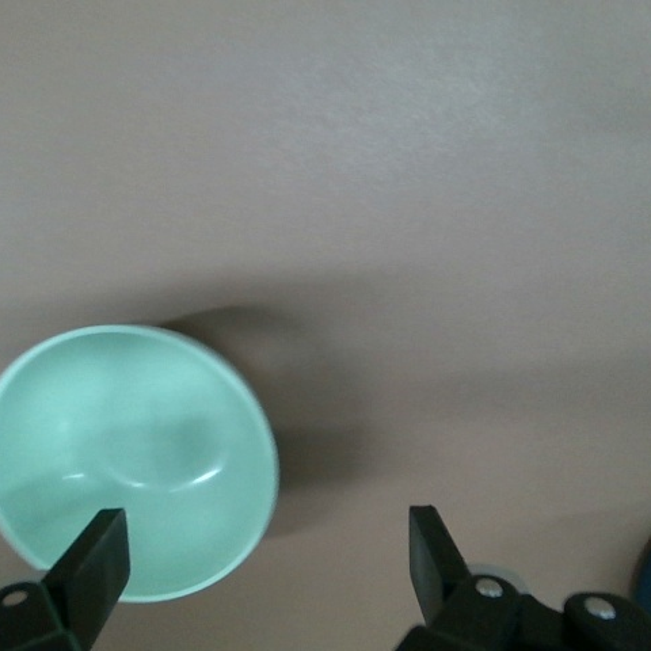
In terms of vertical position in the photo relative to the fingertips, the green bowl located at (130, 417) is further up.
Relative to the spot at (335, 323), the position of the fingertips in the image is lower.
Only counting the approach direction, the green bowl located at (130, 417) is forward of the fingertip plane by 4.5 inches.
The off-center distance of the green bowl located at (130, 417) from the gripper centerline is 3.1 inches left.
